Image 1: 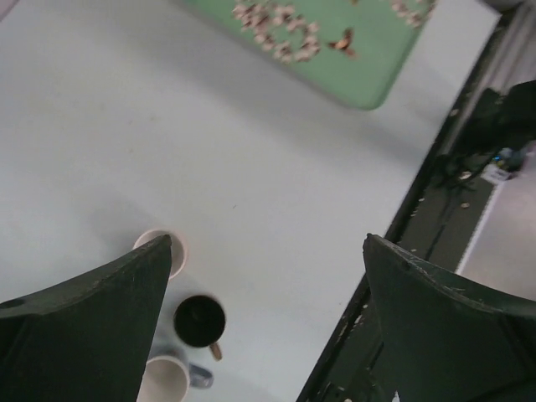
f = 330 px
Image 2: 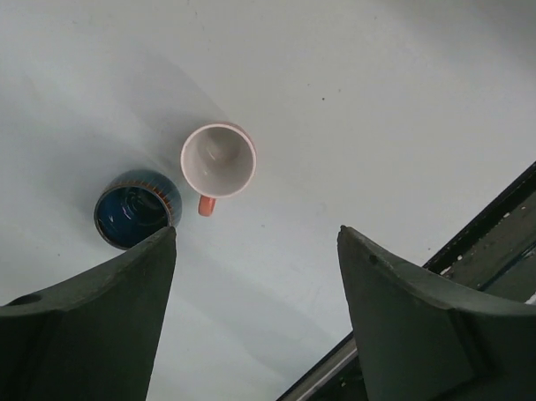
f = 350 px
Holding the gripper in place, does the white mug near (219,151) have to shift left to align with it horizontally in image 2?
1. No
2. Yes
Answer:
1.
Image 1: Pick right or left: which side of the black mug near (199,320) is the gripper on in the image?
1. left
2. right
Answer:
2.
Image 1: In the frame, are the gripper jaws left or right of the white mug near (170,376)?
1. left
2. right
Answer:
2.
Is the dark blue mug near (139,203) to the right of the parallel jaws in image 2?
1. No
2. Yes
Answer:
1.
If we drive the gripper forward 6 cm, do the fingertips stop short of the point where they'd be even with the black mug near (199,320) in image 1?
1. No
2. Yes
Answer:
2.
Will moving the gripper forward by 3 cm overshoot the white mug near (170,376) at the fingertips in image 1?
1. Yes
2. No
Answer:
1.
